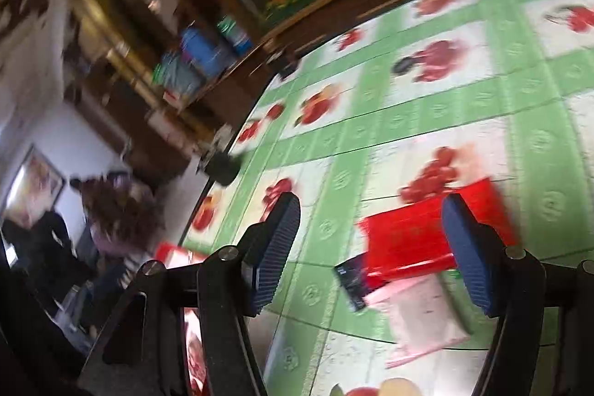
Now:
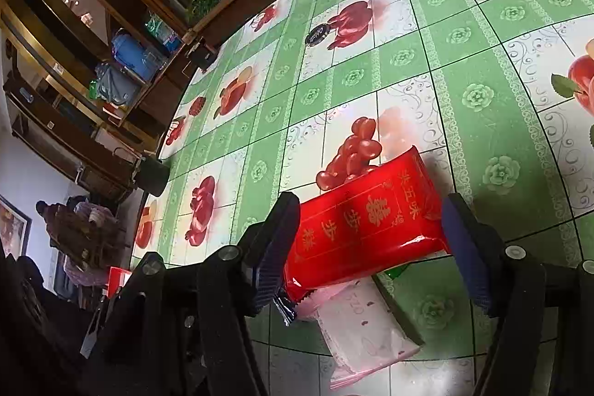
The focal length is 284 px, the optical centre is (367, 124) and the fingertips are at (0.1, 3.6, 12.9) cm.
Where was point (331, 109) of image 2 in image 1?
[415, 136]
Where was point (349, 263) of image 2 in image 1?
[419, 263]
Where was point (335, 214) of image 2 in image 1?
[413, 223]
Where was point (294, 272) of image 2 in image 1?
[374, 266]
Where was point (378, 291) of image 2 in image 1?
[442, 288]
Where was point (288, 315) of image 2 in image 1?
[354, 303]
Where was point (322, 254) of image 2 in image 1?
[399, 254]
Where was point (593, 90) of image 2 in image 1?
out of view
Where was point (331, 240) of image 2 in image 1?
[408, 243]
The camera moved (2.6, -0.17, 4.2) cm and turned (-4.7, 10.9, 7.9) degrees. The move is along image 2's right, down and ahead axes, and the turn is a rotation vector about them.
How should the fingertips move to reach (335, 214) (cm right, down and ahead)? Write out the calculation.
In image 1: (413, 223)
Lens distortion: too large to triangulate
Depth by eye ~ 14.7 cm
Right of the camera ~ -1.8 cm
Down from the camera ~ 4.9 cm
Offset = (right, down, depth) - fingertips = (-1.8, 4.9, 14.7) - (0.1, 3.6, 12.9) = (-1.9, 1.3, 1.8) cm
Would the fingertips close on that exact spot? maybe
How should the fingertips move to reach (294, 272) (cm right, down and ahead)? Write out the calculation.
In image 1: (374, 266)
Lens distortion: too large to triangulate
Depth by eye ~ 13.8 cm
Right of the camera ~ -4.0 cm
Down from the camera ~ 8.2 cm
Offset = (right, down, depth) - fingertips = (-4.0, 8.2, 13.8) - (0.1, 3.6, 12.9) = (-4.1, 4.6, 0.9) cm
Would the fingertips close on that exact spot? no
